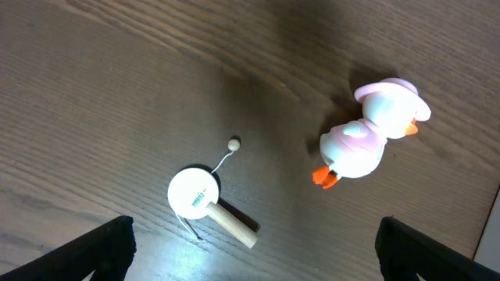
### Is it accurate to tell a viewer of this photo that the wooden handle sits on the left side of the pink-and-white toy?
yes

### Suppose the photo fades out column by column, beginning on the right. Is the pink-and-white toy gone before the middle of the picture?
yes

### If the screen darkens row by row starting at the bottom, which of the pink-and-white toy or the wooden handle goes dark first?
the wooden handle

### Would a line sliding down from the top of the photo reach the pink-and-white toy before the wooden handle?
yes

